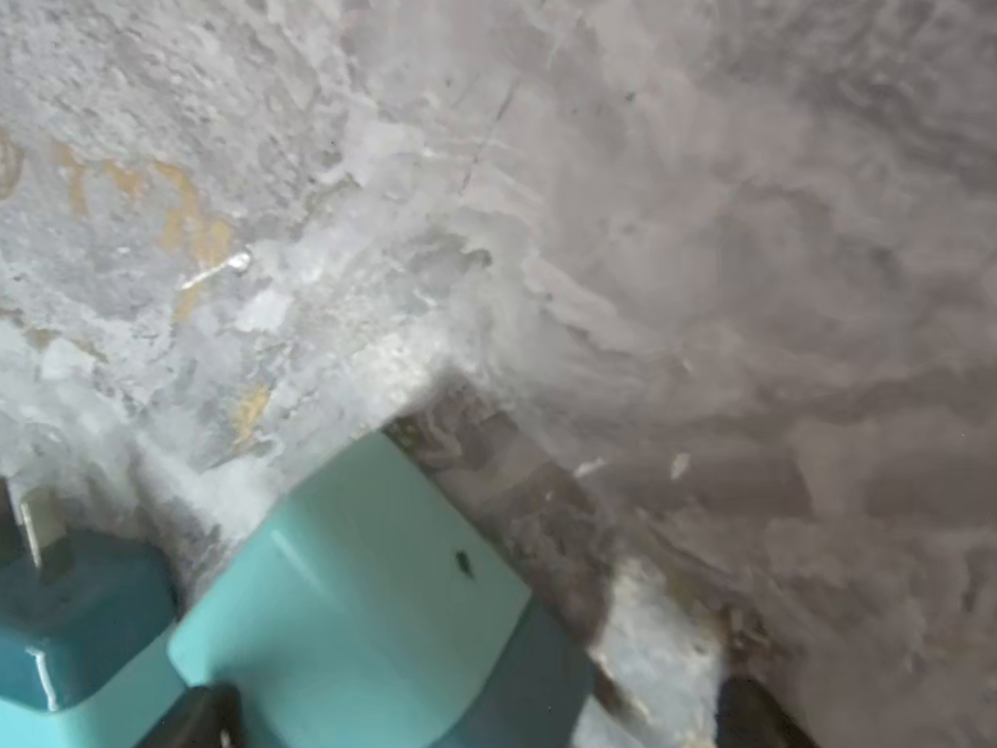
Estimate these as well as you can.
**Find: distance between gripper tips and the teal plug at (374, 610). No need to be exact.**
0.03 m

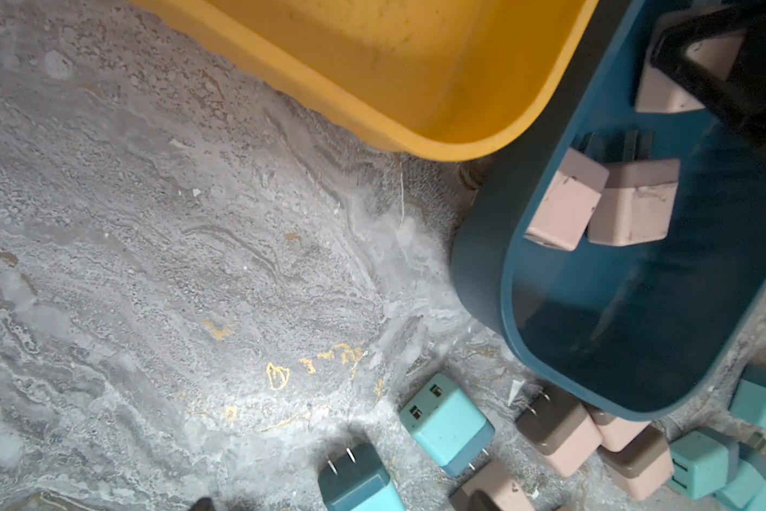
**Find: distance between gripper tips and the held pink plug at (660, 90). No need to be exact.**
0.26 m

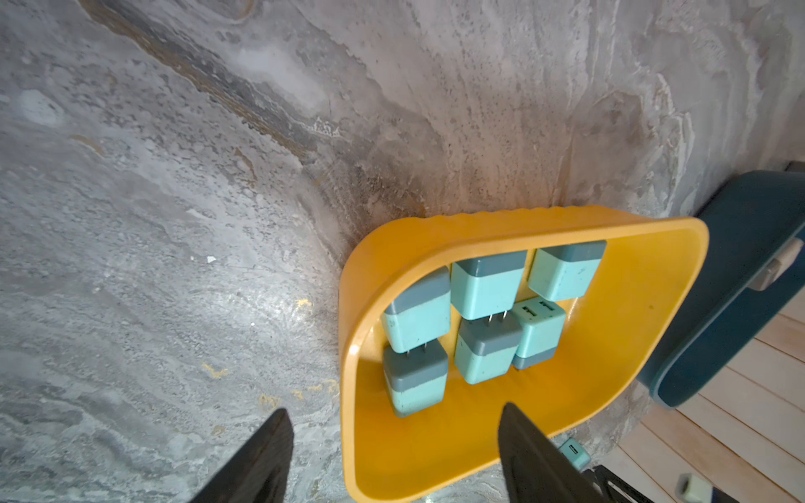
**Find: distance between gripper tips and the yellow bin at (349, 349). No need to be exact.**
0.03 m

